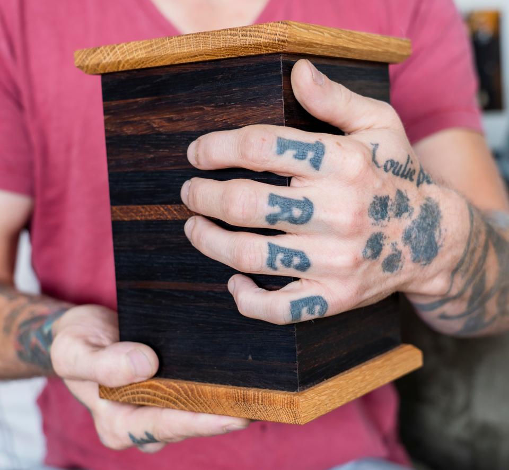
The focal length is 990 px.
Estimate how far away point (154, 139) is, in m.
0.634
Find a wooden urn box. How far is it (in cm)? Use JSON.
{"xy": [195, 282], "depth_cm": 63.3}
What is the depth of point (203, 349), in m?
0.639
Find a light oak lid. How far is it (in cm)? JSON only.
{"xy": [244, 48], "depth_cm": 57.9}
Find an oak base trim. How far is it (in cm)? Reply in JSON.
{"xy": [266, 397], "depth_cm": 60.3}
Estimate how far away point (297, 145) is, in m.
0.561
